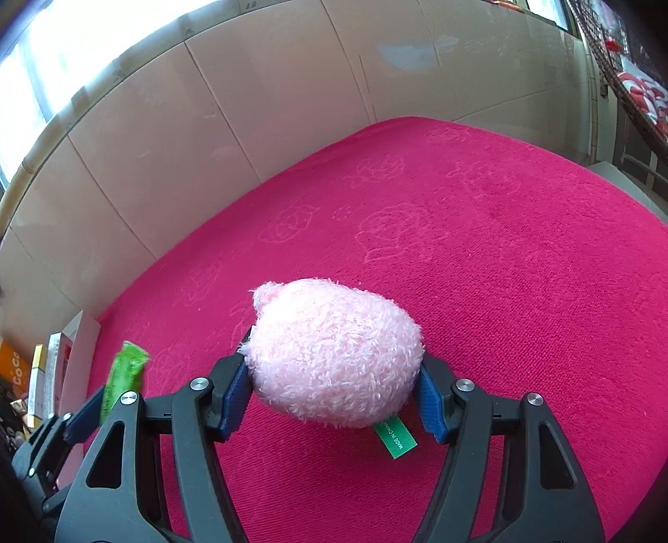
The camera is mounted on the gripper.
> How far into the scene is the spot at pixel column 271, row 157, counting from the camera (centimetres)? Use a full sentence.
The depth of the spot at pixel column 271, row 157 is 33.1 cm.
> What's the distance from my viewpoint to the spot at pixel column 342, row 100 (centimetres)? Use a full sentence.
Seen from the camera, the spot at pixel column 342, row 100 lies at a depth of 32.2 cm.
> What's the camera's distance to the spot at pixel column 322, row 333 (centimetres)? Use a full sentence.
From the viewpoint of this photo, the spot at pixel column 322, row 333 is 8.6 cm away.
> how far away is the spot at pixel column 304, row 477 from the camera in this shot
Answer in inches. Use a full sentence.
Measured from the camera, the spot at pixel column 304, row 477 is 3.9 in away.
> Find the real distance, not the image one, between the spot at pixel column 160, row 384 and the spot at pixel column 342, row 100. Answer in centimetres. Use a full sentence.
The real-world distance between the spot at pixel column 160, row 384 and the spot at pixel column 342, row 100 is approximately 41.5 cm.
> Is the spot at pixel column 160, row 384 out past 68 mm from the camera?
Yes.
